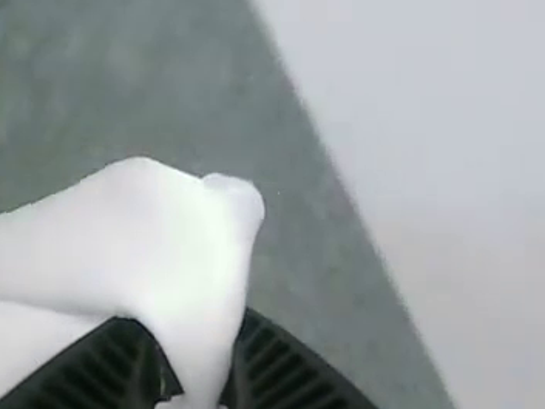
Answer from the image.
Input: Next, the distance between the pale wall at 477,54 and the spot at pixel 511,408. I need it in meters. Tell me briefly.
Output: ~0.231 m
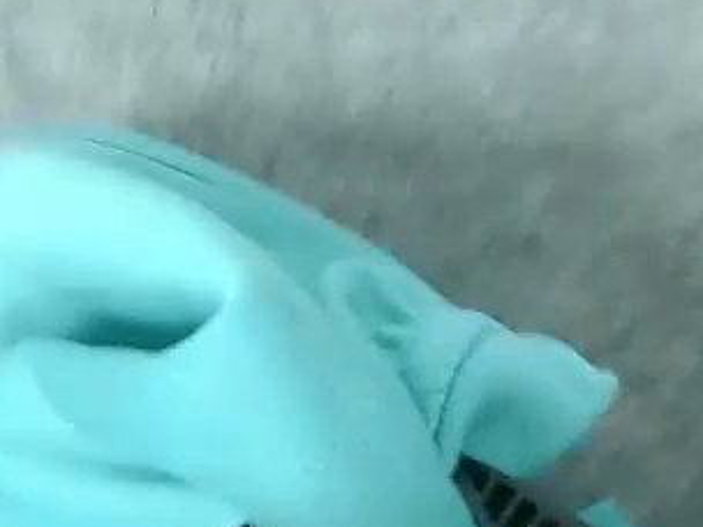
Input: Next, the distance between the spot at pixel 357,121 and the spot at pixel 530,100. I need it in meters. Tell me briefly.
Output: ~0.041 m
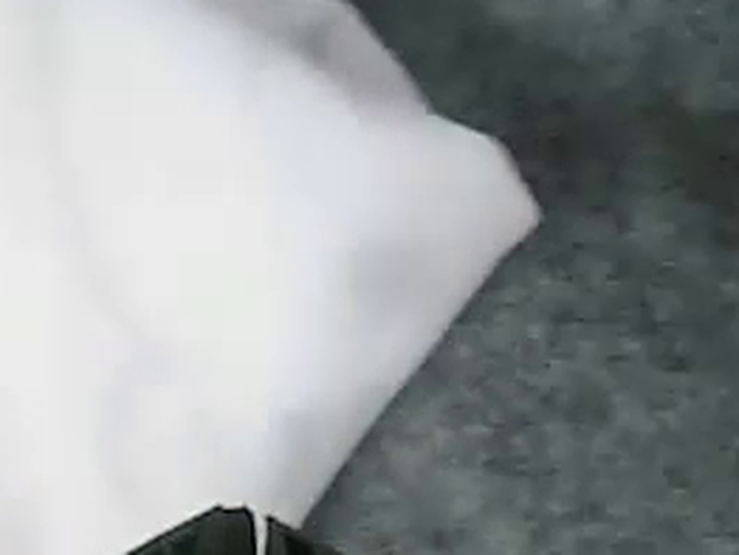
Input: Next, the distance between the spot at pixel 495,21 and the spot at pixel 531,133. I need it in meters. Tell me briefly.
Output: ~0.017 m
